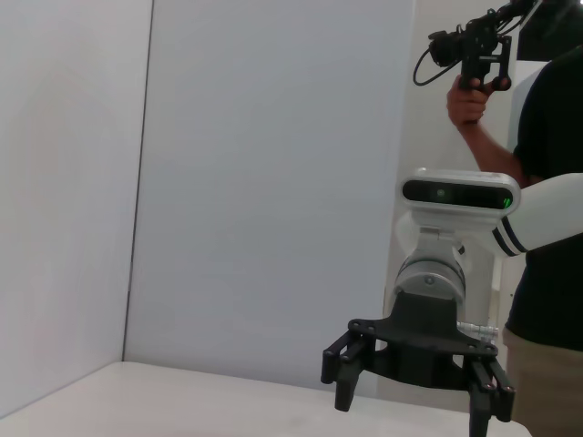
Measure how far the person at (552, 289) and the surface at (178, 350) are from each other. (in cm) Number only.
Answer: 62.9
Estimate depth: the person at (552, 289). (in cm) Number only.
Answer: 95.0
Depth-wise, which is further back, the surface at (451, 140) or the surface at (178, 350)?
Answer: surface at (451, 140)
how far behind the surface at (124, 99), depth-wise, is the surface at (516, 314) in cm? Number only.
Answer: 22.1
